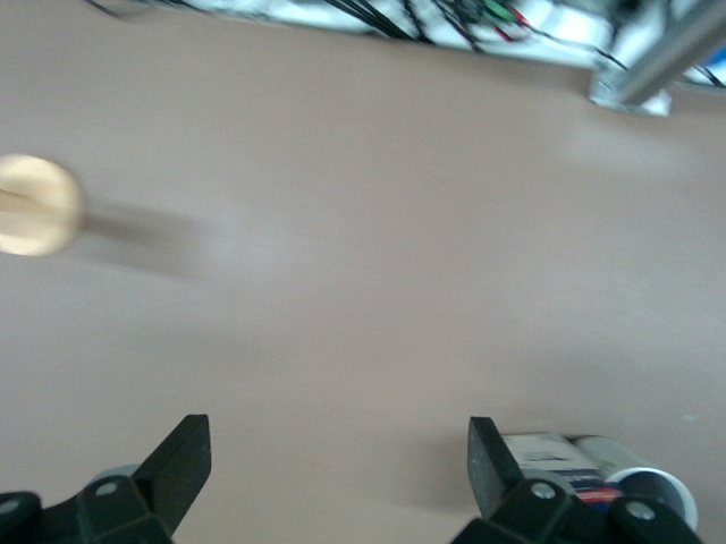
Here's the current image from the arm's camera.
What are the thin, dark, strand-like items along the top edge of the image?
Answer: Cables or wires
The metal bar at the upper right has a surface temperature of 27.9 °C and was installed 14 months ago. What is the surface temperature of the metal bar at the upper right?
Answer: The surface temperature of the metal bar is 27.9 °C.
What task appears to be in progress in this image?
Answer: The gripper appears to be open above a surface with a few objects on it, but the specific task cannot be determined.
How far does the camera sit from the spot at pixel <150, 381>?
Answer: Roughly 0.515 metres.
quick check: the spot at pixel <26, 313> or the point at <553, 455> closer to cam?
Answer: The point at <553, 455>.
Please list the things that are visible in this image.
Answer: Gripper fingers, round tan object, cylindrical object, box-like item, cables, metal bar, plain surface
